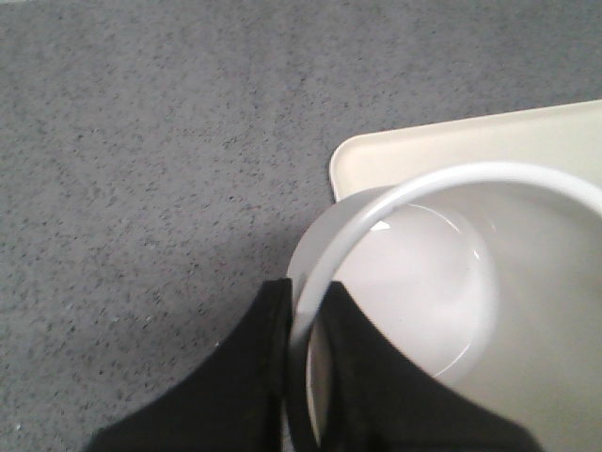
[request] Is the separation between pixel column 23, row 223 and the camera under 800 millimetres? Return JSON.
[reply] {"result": true}
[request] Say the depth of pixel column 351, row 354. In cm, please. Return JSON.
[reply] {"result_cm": 8.4}
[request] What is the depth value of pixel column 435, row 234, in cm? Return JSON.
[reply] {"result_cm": 17.5}
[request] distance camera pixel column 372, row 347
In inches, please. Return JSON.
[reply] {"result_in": 3.4}
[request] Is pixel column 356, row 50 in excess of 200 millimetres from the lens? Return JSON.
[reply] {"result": true}
